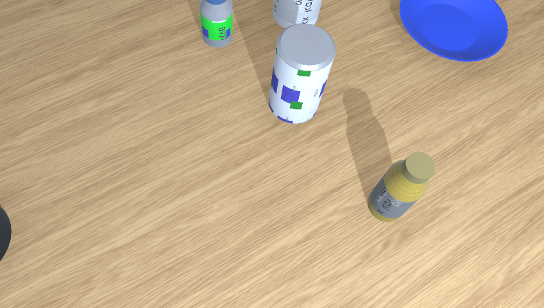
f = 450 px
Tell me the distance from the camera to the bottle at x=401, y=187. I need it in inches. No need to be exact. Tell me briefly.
Maybe 18 in.

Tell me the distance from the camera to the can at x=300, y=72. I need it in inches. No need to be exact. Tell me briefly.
Maybe 19 in.

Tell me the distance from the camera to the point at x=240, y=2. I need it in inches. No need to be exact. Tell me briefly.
Maybe 27 in.

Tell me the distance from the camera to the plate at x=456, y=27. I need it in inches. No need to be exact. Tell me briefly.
Maybe 27 in.

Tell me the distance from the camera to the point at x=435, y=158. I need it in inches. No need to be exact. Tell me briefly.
Maybe 23 in.

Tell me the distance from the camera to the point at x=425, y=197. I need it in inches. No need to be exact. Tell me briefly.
Maybe 22 in.

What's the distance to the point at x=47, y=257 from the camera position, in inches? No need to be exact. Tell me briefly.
19 in, roughly.

